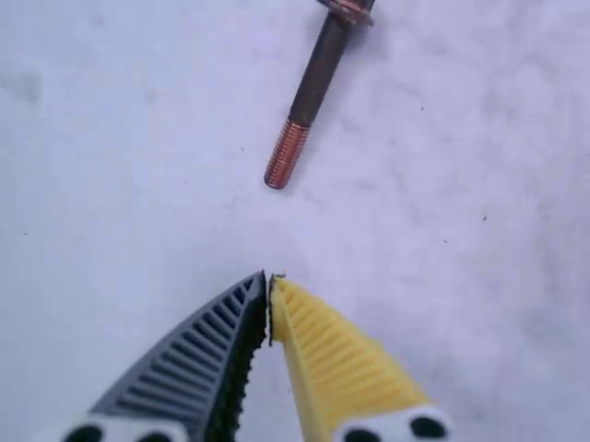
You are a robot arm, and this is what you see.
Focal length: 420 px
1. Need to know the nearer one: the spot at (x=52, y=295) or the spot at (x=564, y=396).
The spot at (x=564, y=396)
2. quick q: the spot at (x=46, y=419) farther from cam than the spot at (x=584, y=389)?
Yes
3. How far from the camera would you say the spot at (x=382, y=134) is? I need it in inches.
5.9 inches
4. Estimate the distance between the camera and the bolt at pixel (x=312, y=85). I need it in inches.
5.6 inches
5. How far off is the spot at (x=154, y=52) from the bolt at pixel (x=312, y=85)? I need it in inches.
2.6 inches
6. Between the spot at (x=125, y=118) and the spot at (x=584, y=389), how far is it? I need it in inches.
8.3 inches
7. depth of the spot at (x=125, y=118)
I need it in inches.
6.9 inches
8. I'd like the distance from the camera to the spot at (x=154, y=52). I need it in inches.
6.4 inches
